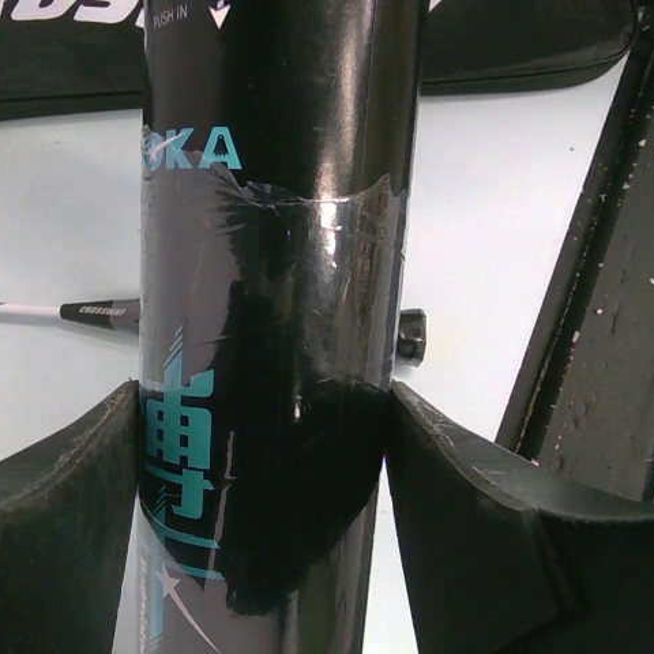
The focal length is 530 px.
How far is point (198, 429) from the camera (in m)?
0.114
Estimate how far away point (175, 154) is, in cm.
11.0
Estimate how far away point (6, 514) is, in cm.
6.6
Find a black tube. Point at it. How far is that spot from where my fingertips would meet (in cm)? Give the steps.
Where the fingertips would meet: at (267, 394), depth ≈ 14.9 cm
Black tube: at (279, 105), depth ≈ 10.1 cm
Forward = object depth - fingertip depth = 10.1 - 14.9 = -4.8 cm
Right of the fingertips ≈ 0.3 cm
Down from the fingertips ≈ -6.0 cm
Straight-line distance = √(forward² + right² + down²) = √((-4.8)² + 0.3² + (-6.0)²) = 7.7 cm
